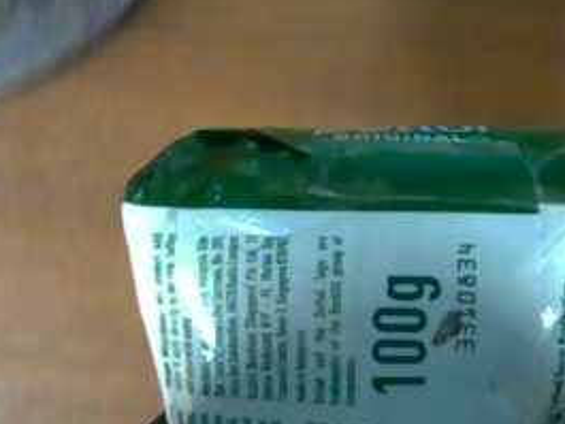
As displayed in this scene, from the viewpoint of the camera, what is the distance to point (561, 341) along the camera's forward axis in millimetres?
64

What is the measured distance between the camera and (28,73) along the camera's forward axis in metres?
0.20

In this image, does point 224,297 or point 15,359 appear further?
point 15,359

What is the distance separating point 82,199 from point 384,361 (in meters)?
0.18

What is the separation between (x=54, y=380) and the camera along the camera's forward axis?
235mm

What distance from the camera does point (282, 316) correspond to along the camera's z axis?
6.7cm

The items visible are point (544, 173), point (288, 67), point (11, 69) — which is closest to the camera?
point (544, 173)

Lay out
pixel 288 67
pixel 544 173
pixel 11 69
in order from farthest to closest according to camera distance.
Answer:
pixel 288 67 → pixel 11 69 → pixel 544 173

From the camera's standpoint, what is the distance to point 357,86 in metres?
0.22

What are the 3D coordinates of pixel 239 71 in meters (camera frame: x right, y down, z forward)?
(-0.013, -0.045, 0.222)

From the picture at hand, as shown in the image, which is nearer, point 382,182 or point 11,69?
point 382,182

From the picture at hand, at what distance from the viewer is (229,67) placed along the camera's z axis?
0.22 m

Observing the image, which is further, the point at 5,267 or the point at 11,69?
the point at 5,267

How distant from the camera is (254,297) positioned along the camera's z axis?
67 mm

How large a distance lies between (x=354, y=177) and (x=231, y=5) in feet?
0.55

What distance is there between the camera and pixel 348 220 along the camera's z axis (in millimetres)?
64

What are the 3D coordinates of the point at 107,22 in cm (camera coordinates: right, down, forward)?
(-4.8, -5.4, 20.3)

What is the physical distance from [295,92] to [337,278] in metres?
0.16

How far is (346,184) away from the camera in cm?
6.6

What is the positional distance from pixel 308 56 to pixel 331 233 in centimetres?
16.5

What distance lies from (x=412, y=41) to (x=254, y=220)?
170 millimetres

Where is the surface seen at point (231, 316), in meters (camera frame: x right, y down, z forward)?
(-0.005, 0.010, 0.068)
